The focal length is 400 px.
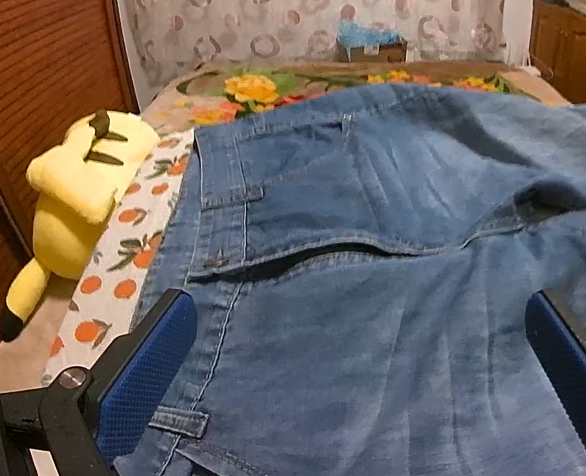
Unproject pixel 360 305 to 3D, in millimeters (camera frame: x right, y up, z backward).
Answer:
(38, -39, -226)

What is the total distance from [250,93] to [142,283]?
1.066 m

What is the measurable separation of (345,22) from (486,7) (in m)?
0.812

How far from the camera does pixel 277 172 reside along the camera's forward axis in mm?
374

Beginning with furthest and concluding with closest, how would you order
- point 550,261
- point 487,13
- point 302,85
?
1. point 487,13
2. point 302,85
3. point 550,261

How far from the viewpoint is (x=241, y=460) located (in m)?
0.173

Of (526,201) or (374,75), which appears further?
(374,75)

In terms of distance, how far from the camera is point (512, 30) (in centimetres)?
182.8

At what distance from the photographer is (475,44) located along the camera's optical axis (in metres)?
1.893

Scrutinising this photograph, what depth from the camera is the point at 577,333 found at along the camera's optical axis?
74mm

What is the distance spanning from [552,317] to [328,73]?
1.418 m

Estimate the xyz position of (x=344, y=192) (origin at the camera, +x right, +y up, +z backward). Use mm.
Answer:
(44, 39, -338)

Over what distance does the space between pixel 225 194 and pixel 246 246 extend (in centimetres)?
8.4

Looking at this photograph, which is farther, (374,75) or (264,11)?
(264,11)

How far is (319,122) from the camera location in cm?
43.4

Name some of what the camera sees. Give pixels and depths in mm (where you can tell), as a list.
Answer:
- orange-print sheet [125, 248]: 333 mm
- louvred wardrobe [16, 10]
- yellow plush toy [74, 203]: 556 mm

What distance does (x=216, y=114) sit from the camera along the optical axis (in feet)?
3.640

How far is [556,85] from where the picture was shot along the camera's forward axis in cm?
169.7
